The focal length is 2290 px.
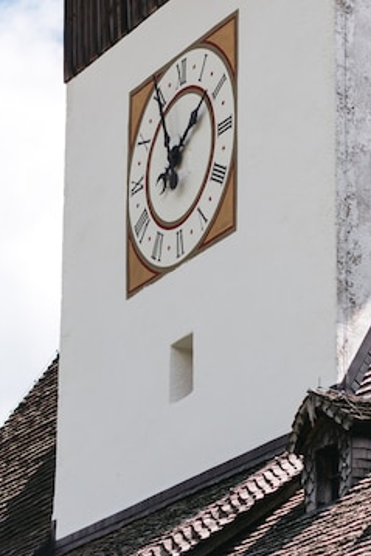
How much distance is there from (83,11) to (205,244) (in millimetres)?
3973

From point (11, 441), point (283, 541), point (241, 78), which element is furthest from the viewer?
point (11, 441)

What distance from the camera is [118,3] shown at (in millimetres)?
21278

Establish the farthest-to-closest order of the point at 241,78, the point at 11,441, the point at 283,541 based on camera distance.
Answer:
the point at 11,441 > the point at 241,78 > the point at 283,541

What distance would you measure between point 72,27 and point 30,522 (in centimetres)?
483

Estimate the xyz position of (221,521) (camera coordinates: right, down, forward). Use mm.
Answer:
(252, 1717, 16201)

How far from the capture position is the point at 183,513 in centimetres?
1748

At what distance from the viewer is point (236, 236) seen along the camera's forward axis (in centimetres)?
1852

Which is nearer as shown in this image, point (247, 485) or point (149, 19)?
point (247, 485)

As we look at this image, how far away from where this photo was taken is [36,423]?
23.3 m

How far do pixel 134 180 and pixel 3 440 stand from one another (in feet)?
15.1

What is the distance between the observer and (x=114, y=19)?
21.3 m

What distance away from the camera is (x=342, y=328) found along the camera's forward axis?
1695cm

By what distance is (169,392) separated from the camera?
19.1 meters

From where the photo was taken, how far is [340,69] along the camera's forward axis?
17.8 metres

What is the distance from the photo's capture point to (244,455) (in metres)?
17.7

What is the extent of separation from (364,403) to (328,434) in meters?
0.36

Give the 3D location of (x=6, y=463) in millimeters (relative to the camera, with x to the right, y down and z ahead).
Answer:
(-1811, 1882, 23240)

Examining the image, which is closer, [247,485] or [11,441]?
[247,485]

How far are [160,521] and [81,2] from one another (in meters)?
6.22

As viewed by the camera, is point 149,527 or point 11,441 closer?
point 149,527

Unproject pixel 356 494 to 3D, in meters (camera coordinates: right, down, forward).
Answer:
(1.12, 1.43, 15.09)

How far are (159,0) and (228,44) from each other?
143 centimetres
